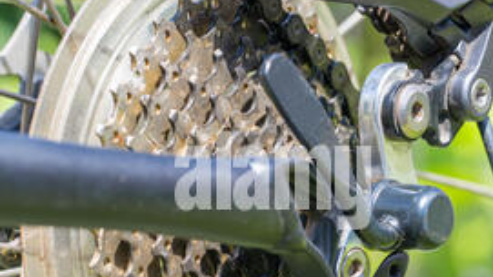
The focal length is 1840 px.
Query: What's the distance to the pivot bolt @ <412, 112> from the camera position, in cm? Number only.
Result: 45.3
